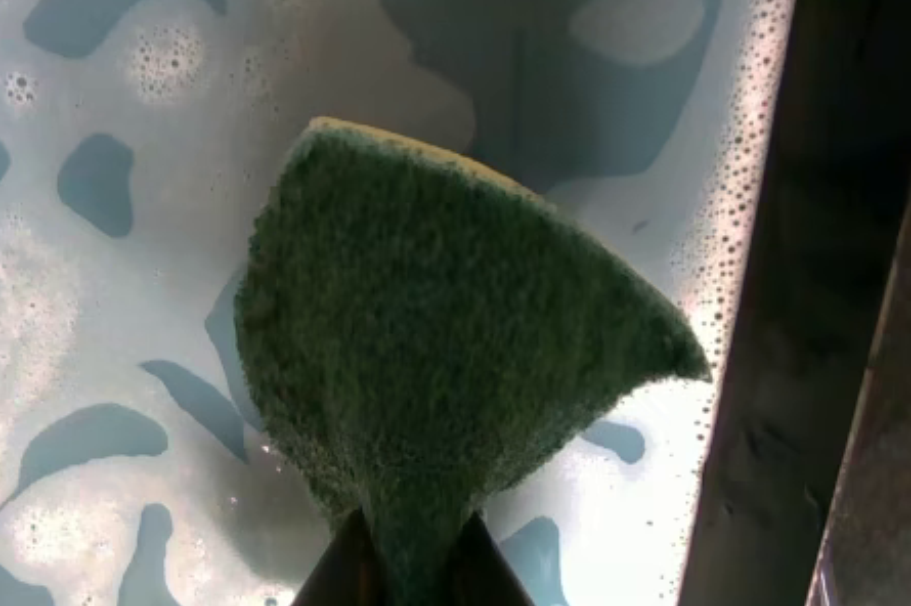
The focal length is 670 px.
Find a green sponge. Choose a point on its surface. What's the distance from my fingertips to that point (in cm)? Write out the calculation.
Where the fingertips would meet: at (406, 545), depth ~ 9.5 cm
Green sponge: at (451, 328), depth ~ 8.2 cm
Forward = object depth - fingertip depth = 8.2 - 9.5 = -1.3 cm
Right of the fingertips ~ 0.6 cm
Down from the fingertips ~ -3.1 cm
Total distance = sqrt(forward**2 + right**2 + down**2) = sqrt((-1.3)**2 + 0.6**2 + (-3.1)**2) = 3.4 cm
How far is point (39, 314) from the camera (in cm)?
13.1
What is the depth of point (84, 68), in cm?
12.1
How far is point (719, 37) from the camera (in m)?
0.12
